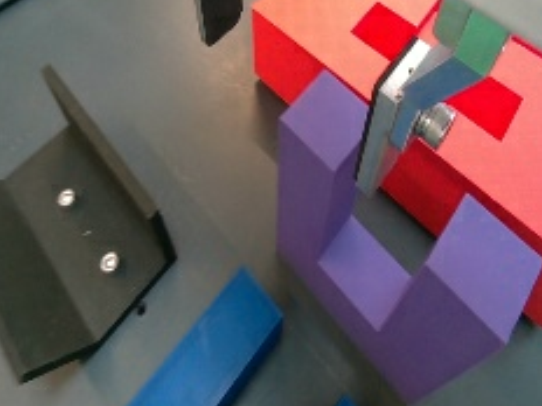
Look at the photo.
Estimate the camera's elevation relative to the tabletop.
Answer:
217 millimetres
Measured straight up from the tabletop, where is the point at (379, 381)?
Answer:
0 millimetres
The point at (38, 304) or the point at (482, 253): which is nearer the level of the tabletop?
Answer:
The point at (38, 304)
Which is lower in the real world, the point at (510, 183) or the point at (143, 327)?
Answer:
The point at (143, 327)
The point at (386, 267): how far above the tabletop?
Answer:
34 millimetres
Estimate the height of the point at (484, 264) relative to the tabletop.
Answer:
99 millimetres
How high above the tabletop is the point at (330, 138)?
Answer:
99 millimetres
